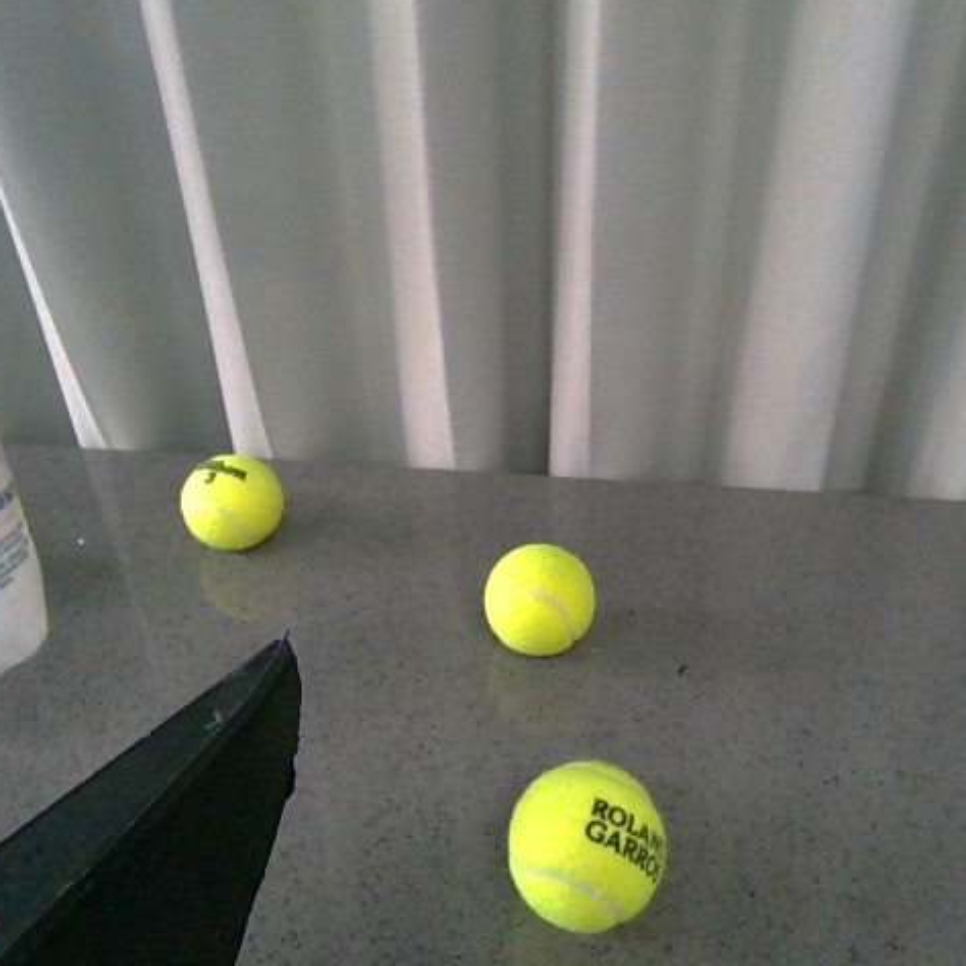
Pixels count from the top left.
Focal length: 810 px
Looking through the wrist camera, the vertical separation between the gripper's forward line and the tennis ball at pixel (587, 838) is 21.8 cm down.
